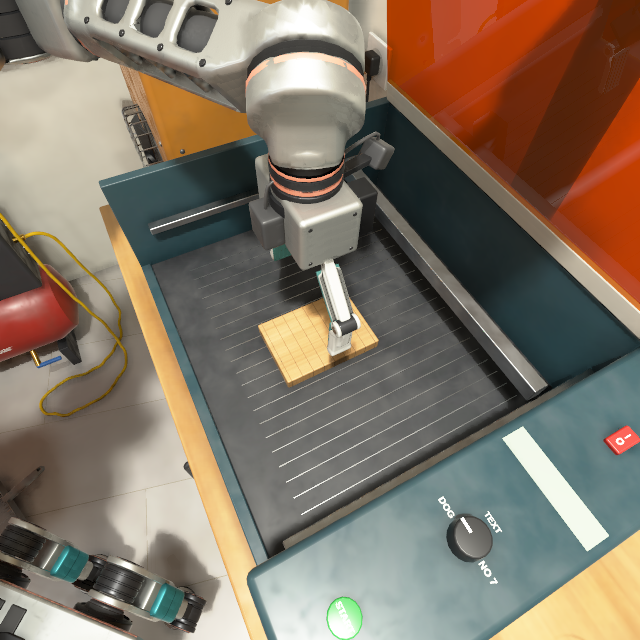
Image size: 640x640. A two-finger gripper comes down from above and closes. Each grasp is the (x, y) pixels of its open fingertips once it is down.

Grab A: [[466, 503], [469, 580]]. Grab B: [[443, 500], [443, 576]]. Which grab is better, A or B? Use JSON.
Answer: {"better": "A", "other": "slips"}

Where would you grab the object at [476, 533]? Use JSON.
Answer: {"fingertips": [[450, 505], [483, 576]]}

